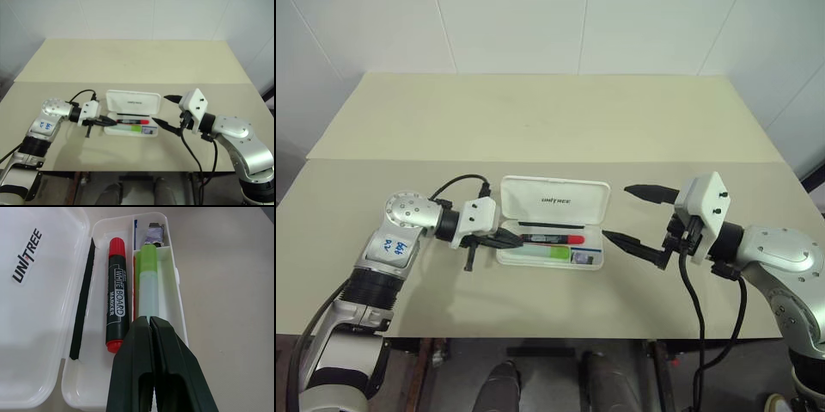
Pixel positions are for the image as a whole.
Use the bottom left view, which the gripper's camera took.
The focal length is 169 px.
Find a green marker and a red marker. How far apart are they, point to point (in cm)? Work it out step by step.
Green marker: pixel (146, 283), depth ≈ 13.1 cm
Red marker: pixel (116, 295), depth ≈ 13.5 cm
Difference across the image ≈ 2.6 cm
Depth difference = 13.5 − 13.1 = 0.4 cm
Total distance = √(difference across the image² + depth difference²) = √(2.6² + 0.4²) = 2.6 cm
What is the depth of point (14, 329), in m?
0.099
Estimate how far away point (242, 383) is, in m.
0.108
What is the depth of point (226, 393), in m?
0.107
